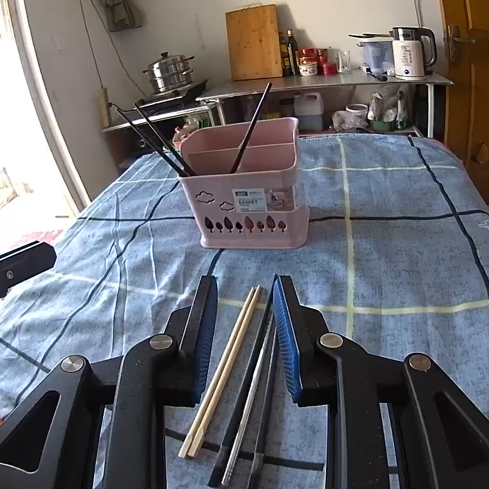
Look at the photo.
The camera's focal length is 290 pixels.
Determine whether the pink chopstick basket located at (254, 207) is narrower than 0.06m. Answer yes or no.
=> No.
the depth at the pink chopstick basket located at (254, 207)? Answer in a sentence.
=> The camera is separated from the pink chopstick basket located at (254, 207) by 0.356m.
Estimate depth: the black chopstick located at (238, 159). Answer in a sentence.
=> From where the picture was taken, the black chopstick located at (238, 159) is about 0.341m away.
